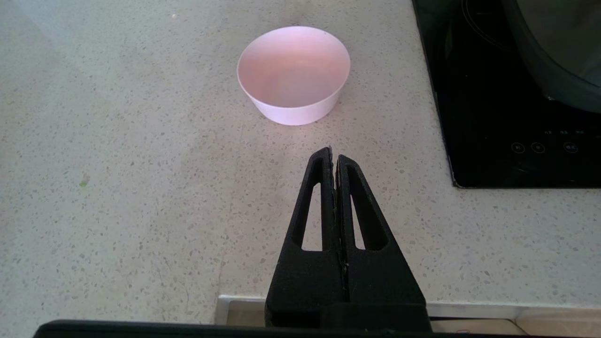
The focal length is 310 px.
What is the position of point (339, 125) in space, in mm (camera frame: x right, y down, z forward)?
(44, -55, 348)

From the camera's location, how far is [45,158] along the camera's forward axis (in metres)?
0.360

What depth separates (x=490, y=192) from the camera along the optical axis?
11.68 inches

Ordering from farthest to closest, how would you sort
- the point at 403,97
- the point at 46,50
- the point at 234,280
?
the point at 46,50 > the point at 403,97 > the point at 234,280

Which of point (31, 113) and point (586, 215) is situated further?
point (31, 113)

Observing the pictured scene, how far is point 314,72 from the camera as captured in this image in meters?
0.375

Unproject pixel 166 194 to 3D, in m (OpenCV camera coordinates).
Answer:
(-0.143, 0.022, 0.323)

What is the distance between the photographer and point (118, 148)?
0.358 metres

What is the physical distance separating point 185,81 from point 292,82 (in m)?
0.145

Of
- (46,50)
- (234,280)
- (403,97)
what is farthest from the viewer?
(46,50)

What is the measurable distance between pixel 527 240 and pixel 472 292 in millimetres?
74

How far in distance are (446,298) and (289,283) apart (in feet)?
0.764

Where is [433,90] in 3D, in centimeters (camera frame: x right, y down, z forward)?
(15.6, -9.7, 35.9)

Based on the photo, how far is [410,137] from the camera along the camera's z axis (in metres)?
0.332

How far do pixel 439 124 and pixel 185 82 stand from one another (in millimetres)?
319

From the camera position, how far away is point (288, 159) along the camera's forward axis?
33.1cm

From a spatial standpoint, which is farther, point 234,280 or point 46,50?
point 46,50

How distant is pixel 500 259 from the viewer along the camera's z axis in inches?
10.55

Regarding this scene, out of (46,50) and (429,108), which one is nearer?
(429,108)

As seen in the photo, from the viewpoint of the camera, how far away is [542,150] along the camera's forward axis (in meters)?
0.306

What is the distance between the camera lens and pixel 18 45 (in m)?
0.470

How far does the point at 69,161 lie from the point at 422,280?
402 millimetres

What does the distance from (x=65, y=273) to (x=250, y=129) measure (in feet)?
0.766
